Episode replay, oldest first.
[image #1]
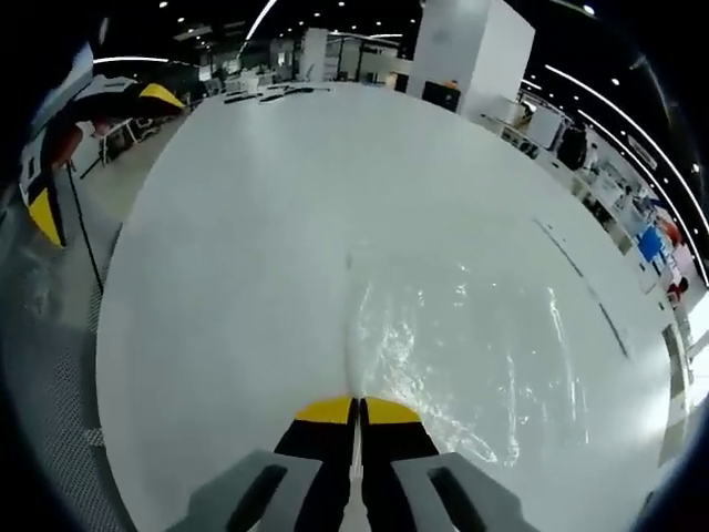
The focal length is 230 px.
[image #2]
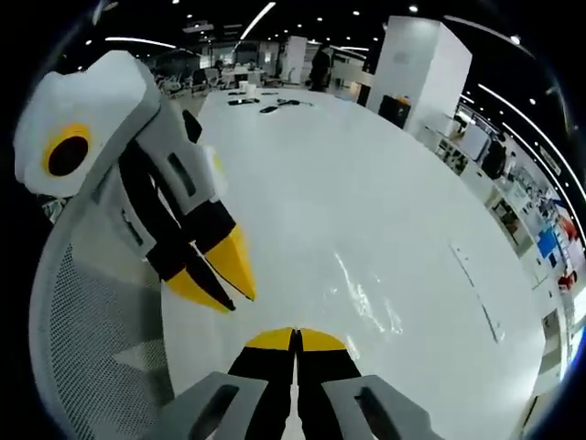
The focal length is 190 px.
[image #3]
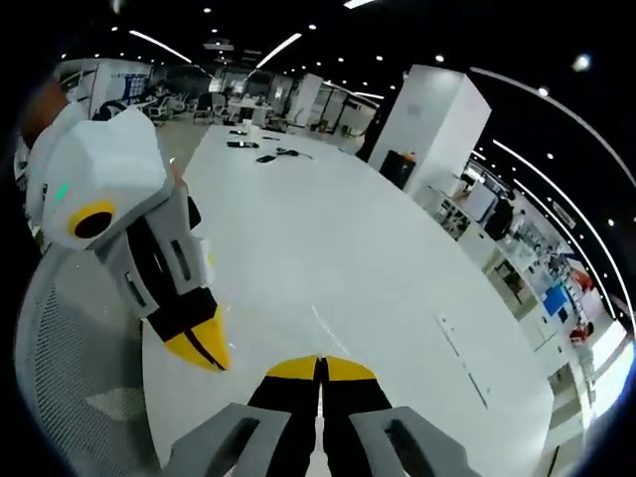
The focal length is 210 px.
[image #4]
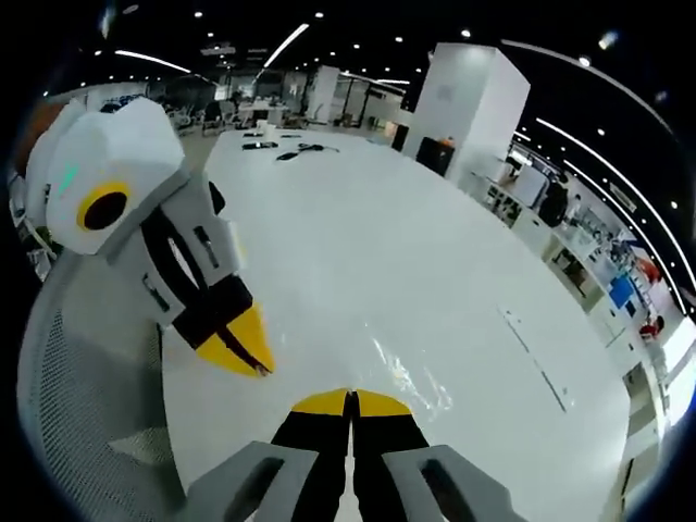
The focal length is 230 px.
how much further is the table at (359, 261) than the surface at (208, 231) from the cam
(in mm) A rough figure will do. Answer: 302
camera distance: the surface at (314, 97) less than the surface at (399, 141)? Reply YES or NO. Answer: NO.
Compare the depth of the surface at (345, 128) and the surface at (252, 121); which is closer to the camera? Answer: surface at (252, 121)
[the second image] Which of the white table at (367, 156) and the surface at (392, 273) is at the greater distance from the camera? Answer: white table at (367, 156)
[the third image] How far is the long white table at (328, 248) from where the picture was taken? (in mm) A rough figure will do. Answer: 500
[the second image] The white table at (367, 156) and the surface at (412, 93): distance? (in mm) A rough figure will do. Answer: 1912
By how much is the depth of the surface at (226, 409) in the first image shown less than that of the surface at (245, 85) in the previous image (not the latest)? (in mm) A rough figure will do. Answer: 4073
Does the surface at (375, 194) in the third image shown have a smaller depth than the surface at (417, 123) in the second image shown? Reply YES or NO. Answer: YES.
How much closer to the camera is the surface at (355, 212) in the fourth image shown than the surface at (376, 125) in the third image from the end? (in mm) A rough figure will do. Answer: 347
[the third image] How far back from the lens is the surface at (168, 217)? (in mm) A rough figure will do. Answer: 106
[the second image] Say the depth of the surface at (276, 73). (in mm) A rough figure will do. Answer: 4265
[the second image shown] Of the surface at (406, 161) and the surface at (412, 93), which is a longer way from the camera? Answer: surface at (412, 93)
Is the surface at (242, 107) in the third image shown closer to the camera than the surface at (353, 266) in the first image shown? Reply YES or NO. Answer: NO.
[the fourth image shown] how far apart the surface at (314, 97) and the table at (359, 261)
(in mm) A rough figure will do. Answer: 6188
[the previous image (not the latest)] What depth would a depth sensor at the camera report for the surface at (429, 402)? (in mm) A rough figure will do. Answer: 269
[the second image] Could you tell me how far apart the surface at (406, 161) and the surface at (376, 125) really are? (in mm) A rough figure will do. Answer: 444
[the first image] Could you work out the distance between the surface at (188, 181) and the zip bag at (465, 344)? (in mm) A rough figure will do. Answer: 368
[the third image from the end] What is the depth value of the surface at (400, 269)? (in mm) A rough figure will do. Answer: 301
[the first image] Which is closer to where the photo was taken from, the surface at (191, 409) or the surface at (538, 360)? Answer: surface at (191, 409)
